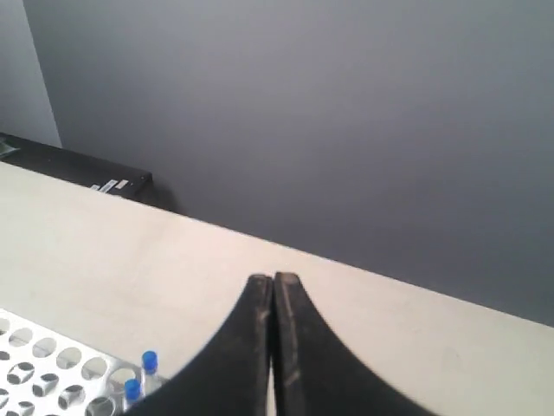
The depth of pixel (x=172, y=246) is 61 centimeters.
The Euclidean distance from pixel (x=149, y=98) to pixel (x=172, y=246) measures 48 centimeters.
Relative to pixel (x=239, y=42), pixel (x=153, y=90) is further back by 14 centimeters.
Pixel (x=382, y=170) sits 85 centimeters from the camera.
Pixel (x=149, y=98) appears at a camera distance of 97 centimeters.
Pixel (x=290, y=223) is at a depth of 101 centimeters.
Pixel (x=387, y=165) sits 84 centimeters from the camera.
